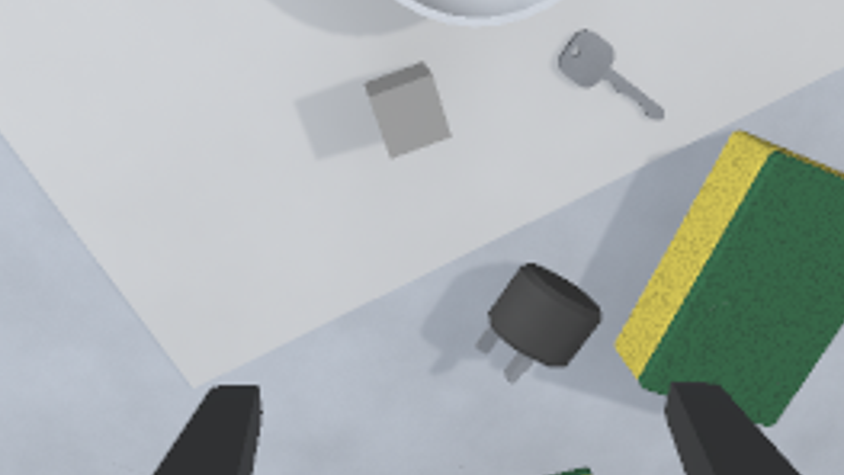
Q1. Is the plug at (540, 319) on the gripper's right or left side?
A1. right

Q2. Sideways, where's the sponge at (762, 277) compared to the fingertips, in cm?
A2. 14.3 cm to the right

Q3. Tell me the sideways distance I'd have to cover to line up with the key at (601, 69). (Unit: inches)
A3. 2.9 in to the right

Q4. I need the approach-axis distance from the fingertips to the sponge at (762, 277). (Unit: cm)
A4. 20.2 cm

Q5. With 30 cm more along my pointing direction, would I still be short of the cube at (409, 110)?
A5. no

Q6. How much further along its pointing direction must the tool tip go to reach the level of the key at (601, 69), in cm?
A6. 24.0 cm

